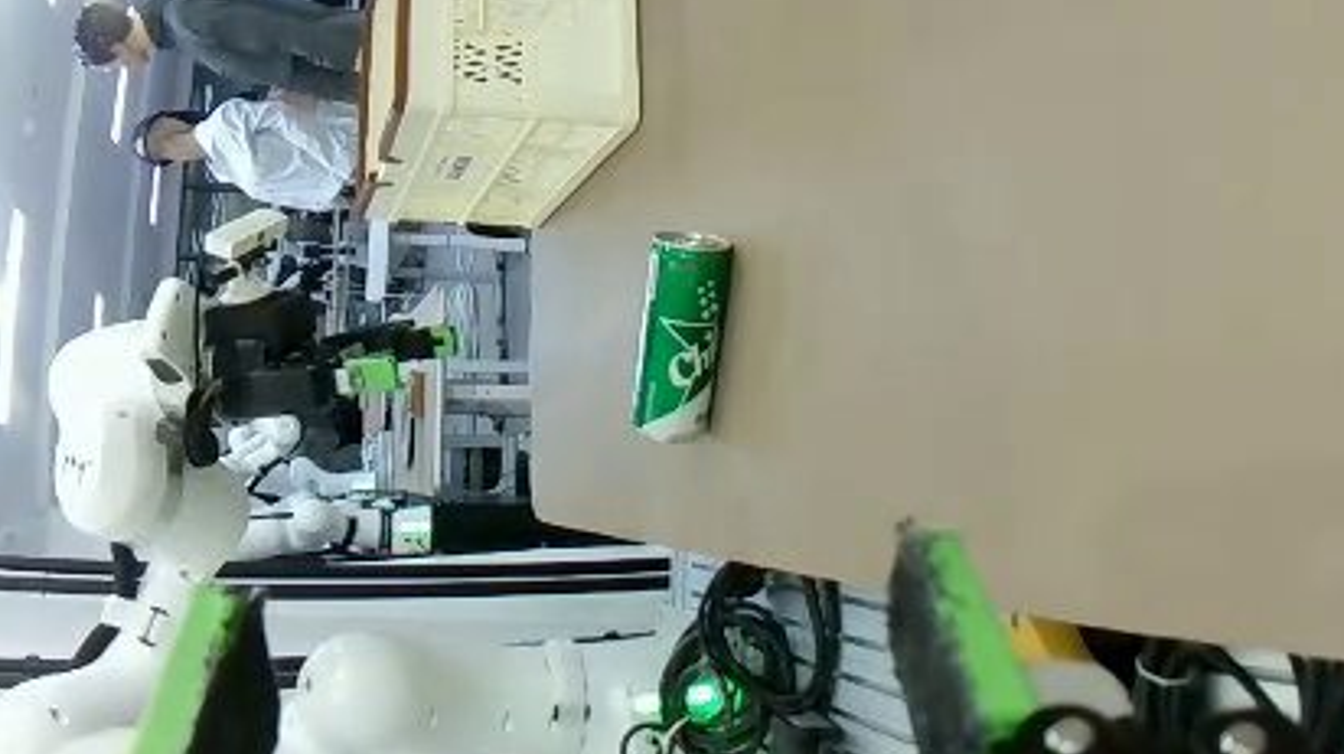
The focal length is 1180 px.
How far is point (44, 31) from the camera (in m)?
5.233
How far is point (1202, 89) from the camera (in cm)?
36.1
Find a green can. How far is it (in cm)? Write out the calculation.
Location: (693, 266)
Edges: (669, 437), (695, 233)
Size in pixels = √((695 − 669)² + (437 − 233)²) = 206 px
Real size ≈ 14.2 cm
Depth = focal length × real size / size in pixels = 1180 × 14.2 / 206 = 81.3 cm
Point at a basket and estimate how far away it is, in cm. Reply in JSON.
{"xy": [504, 4], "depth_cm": 93.9}
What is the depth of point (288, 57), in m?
3.585
